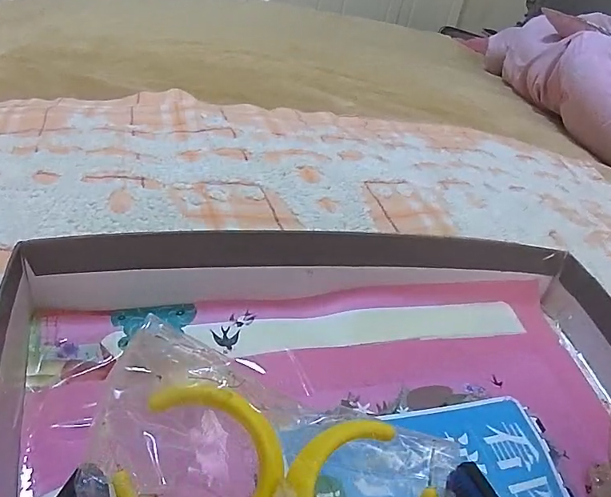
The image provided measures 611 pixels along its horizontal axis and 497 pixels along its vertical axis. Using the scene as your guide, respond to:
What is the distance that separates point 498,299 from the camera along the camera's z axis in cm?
27.2

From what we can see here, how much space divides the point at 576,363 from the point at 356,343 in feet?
0.459

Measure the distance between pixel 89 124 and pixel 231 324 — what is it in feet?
0.797

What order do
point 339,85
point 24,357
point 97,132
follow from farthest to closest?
point 339,85 → point 97,132 → point 24,357

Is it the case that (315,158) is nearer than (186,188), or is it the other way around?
(186,188)

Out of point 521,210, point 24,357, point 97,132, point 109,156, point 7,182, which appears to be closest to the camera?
point 24,357

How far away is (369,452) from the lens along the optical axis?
0.101 metres

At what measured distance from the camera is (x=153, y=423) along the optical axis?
0.303ft

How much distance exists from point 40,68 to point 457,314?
52.5 centimetres

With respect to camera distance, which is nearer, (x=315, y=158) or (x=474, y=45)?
(x=315, y=158)

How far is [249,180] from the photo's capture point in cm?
32.5

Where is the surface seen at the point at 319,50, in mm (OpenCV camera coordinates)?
(28, -349, 814)

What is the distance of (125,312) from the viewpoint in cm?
20.5

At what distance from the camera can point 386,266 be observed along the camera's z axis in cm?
24.4

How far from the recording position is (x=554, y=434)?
0.200m

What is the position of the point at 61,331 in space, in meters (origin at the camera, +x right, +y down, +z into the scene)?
(-0.102, 0.032, 0.188)

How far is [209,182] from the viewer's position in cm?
31.3

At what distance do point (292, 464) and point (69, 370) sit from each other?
0.123 metres

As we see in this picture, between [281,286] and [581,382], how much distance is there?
0.574ft

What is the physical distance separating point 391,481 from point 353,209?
0.233 meters

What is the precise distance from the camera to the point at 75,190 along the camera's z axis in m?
0.276

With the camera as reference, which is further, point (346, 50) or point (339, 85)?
point (346, 50)

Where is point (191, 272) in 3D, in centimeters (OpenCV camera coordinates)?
(-4.9, 1.0, 21.1)
